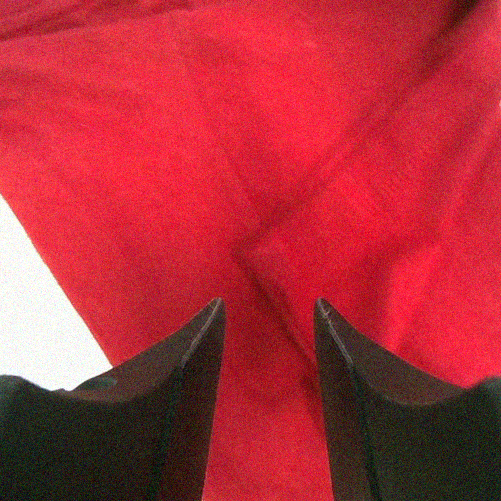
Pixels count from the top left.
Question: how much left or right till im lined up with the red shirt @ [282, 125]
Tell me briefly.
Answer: Roughly 6 mm to the right.

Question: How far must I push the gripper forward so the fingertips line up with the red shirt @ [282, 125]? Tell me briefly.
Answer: Estimated 82 mm.

